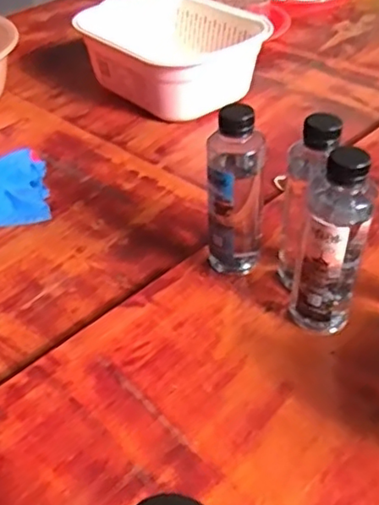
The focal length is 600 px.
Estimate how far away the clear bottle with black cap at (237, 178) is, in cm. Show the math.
Opposite edges: (235, 103), (235, 274)
True size ~ 16.8 cm
Apparent size = 274 - 103 = 171 px
Distance from the camera = focal length * true size / apparent size = 600 * 16.8 / 171 = 58.9 cm
